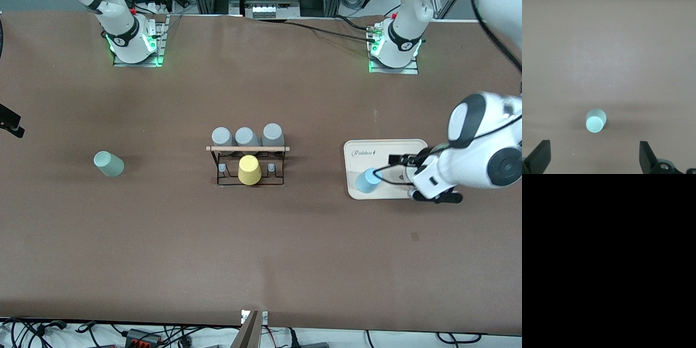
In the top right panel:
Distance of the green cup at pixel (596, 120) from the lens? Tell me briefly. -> Along the camera's viewing axis, the green cup at pixel (596, 120) is 48.1 cm out.
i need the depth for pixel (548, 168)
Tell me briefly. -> Pixel (548, 168) lies at roughly 57.9 cm from the camera.
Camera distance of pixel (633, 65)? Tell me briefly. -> Pixel (633, 65) appears at a camera distance of 56.0 cm.
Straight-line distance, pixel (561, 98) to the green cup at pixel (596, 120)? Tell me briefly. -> Pixel (561, 98) and the green cup at pixel (596, 120) sit about 17.5 cm from each other.
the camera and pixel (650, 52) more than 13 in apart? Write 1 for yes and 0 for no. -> 1
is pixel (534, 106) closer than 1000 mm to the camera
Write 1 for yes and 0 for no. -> 1
